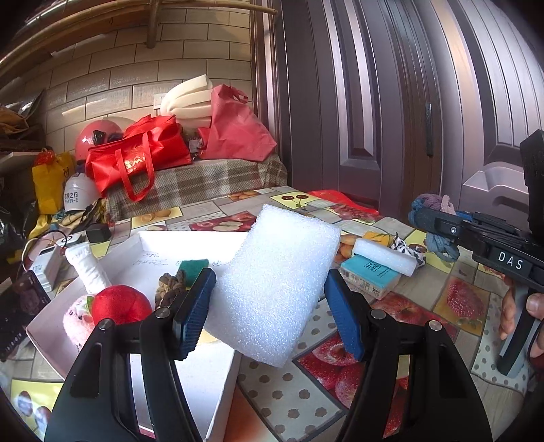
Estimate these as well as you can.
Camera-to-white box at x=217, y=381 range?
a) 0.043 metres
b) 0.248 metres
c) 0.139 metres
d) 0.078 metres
c)
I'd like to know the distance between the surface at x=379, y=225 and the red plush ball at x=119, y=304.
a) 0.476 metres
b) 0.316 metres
a)
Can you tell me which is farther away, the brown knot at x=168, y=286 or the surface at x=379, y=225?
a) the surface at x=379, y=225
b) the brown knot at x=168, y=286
a)
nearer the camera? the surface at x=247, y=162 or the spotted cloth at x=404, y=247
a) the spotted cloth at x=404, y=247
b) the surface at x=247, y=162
a)
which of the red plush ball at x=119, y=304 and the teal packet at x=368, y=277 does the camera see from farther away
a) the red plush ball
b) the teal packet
b)
